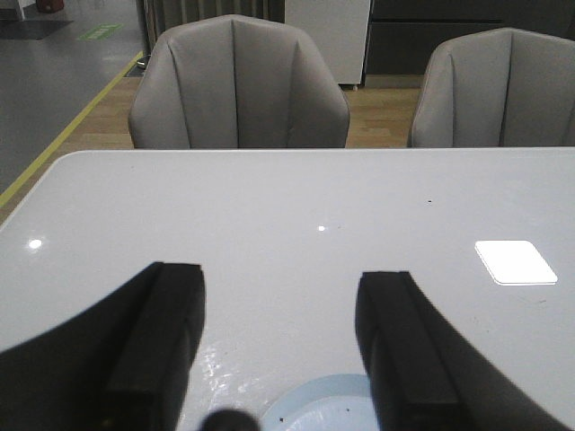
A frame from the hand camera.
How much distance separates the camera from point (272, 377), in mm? ~425 millimeters
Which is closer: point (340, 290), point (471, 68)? point (340, 290)
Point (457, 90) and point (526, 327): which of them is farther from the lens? point (457, 90)
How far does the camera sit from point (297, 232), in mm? ~618 millimeters
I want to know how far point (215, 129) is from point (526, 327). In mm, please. ~796 millimeters
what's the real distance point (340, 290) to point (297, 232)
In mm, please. ~123 millimeters
